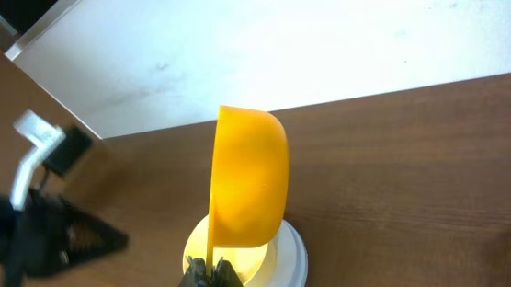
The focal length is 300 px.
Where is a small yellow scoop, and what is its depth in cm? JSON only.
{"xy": [251, 152], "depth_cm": 10.3}
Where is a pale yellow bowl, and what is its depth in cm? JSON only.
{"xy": [259, 271], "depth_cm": 31.8}
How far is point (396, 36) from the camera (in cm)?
41.5
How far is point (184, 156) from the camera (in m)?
0.70
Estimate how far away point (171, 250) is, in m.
0.53
